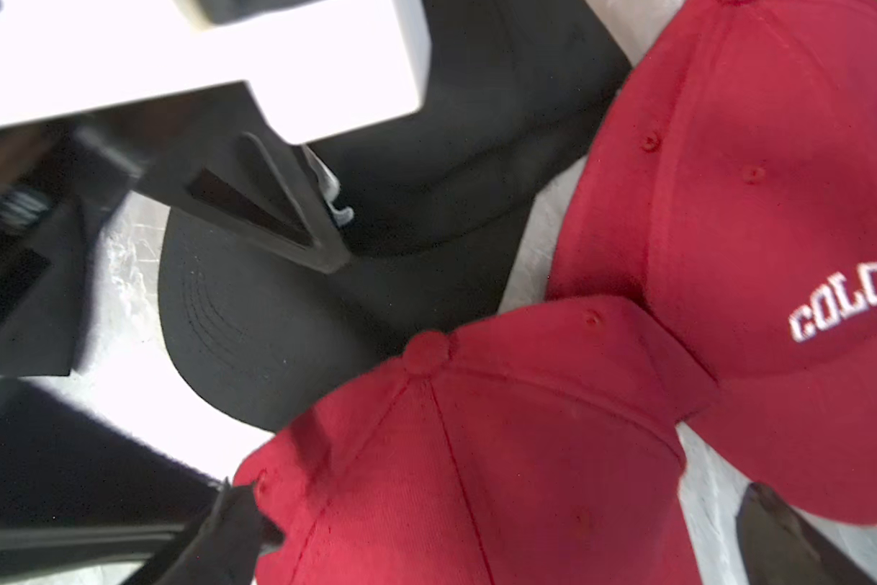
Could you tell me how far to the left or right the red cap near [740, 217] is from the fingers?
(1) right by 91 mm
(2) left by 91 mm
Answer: (1)
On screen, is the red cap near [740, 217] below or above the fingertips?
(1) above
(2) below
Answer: (1)
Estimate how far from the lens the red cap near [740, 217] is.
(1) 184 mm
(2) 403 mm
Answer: (1)
